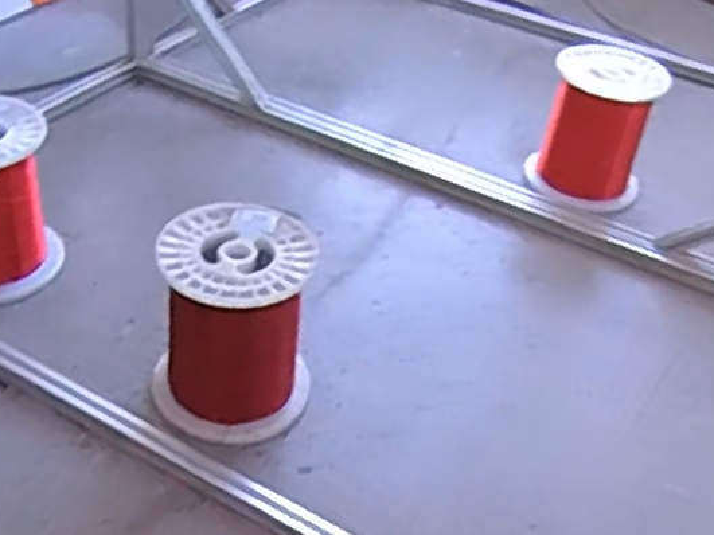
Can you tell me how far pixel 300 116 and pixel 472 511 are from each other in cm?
94.2

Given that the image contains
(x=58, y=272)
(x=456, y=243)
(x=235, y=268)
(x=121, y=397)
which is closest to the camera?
(x=235, y=268)

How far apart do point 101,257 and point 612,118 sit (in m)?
0.904

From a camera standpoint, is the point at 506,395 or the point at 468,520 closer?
the point at 468,520

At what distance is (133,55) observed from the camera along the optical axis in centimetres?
192.1

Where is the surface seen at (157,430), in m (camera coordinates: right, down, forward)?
(-0.258, 0.212, 1.214)

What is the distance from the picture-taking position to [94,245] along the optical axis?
1530mm

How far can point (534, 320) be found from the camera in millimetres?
1474

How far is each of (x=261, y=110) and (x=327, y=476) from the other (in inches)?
33.54

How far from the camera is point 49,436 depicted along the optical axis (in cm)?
117.6

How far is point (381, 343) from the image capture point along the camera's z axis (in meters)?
1.376

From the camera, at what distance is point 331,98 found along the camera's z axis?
202.6 centimetres

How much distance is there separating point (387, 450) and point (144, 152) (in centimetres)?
79.0

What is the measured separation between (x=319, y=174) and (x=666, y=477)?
785 mm

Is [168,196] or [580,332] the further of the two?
[168,196]

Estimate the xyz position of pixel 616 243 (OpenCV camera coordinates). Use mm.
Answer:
(434, -39, 1604)

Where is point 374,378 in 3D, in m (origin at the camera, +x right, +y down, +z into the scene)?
(0.024, 0.154, 1.315)

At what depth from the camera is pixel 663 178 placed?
1.779 metres

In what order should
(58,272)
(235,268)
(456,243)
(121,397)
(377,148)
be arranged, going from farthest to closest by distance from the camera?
(377,148), (456,243), (58,272), (121,397), (235,268)

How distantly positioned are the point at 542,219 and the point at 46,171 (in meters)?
0.881

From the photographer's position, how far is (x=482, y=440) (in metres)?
1.270

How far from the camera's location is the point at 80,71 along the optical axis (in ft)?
6.125

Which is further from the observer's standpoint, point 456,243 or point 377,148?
point 377,148
